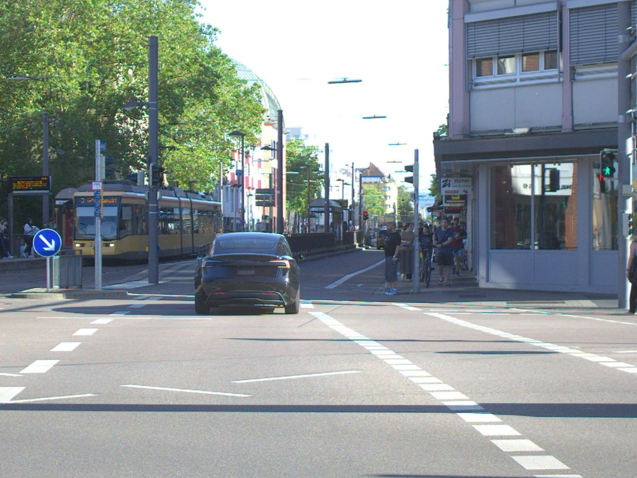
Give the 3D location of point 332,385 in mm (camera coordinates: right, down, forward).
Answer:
(130, 1355, 14570)

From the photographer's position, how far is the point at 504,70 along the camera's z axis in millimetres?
39386

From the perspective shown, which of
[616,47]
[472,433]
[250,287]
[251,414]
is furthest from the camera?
[616,47]

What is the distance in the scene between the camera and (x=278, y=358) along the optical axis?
18.0 m

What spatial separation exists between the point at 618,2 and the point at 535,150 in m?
3.91

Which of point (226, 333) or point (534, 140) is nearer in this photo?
point (226, 333)

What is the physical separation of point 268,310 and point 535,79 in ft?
45.9

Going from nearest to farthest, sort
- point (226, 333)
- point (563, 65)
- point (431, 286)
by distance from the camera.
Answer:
point (226, 333)
point (431, 286)
point (563, 65)

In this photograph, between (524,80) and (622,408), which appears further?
(524,80)

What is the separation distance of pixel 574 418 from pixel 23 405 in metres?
4.50

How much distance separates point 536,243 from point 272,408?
1371 inches

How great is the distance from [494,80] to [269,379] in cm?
2510

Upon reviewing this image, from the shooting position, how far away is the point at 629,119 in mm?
35688

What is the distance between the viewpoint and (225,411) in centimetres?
1245

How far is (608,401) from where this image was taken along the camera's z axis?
12.8 m

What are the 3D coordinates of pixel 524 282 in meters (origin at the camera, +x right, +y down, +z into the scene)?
(5.08, 1.07, 38.85)

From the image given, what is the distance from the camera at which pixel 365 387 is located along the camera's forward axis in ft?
46.6

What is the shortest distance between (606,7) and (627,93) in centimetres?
205

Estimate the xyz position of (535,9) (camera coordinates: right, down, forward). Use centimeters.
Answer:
(524, -549, 3772)

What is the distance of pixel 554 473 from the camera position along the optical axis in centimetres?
904

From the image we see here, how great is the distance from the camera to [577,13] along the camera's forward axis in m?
36.7

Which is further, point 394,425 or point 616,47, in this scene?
point 616,47

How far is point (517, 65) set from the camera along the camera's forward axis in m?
42.8
